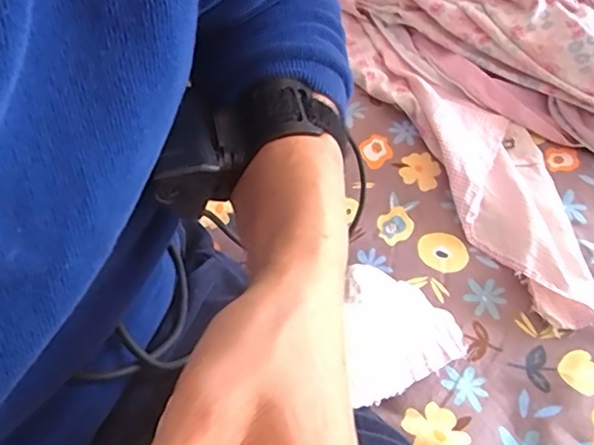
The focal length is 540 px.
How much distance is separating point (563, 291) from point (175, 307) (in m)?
0.325

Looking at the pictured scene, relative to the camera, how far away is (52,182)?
0.198 meters

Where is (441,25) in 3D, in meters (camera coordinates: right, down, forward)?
(0.181, -0.246, 0.646)

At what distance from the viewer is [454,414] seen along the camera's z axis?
0.412 m

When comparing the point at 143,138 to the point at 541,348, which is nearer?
the point at 143,138

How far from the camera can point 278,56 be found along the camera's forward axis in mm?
288

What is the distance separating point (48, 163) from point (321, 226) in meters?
0.103

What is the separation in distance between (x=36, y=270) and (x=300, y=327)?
9.6 cm

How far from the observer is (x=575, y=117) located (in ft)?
1.915

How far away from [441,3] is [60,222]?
0.578 metres

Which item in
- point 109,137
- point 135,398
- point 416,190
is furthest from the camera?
point 416,190

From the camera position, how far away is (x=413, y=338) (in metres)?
0.411

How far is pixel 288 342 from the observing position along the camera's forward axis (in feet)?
0.632

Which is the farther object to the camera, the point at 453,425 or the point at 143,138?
the point at 453,425

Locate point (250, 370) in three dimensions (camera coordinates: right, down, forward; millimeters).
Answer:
(-14, 49, 184)

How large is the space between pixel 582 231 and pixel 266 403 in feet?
1.468

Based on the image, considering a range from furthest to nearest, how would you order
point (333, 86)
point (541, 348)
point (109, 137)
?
point (541, 348) → point (333, 86) → point (109, 137)

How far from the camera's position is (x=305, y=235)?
0.225 meters

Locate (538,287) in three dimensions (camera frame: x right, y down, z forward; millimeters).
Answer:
(218, 59, 463)

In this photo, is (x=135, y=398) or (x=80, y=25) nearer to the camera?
(x=80, y=25)

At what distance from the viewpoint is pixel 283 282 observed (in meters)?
0.210

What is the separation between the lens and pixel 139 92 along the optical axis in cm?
20.3

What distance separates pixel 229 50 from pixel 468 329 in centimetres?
31.9
